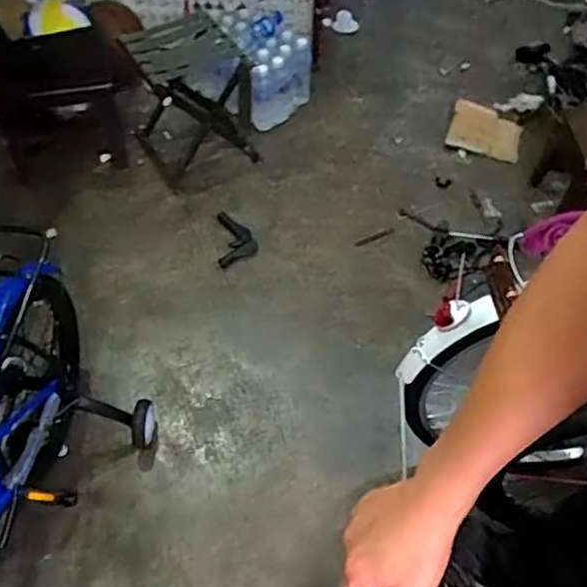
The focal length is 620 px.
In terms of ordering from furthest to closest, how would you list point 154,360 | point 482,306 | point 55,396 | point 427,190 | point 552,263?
point 427,190
point 154,360
point 55,396
point 482,306
point 552,263

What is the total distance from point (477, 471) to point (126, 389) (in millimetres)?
1175

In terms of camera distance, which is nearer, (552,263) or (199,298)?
(552,263)

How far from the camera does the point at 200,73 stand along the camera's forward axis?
1844mm

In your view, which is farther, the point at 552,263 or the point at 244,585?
the point at 244,585

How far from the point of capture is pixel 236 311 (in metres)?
1.633

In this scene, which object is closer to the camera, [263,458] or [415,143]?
[263,458]

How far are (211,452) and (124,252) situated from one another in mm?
610

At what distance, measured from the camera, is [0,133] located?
1818 millimetres

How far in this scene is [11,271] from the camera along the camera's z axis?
106.4 centimetres

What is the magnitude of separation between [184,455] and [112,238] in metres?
0.660

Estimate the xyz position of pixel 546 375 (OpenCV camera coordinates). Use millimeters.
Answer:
(175, 57, 438)

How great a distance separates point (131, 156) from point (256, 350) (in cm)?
75.1

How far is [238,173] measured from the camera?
191.7 centimetres

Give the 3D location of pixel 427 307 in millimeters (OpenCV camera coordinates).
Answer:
(352, 36, 1653)

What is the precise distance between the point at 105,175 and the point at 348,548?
5.120 feet

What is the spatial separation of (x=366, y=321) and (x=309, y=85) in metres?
0.892

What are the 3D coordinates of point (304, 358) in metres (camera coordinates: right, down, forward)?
(0.026, 0.164, 1.564)

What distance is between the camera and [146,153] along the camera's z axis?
6.200 feet

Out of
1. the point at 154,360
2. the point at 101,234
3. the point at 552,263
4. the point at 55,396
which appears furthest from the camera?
the point at 101,234

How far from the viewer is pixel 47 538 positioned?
1283mm

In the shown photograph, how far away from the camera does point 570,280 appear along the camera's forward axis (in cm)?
41.4

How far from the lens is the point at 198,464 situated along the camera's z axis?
54.24 inches
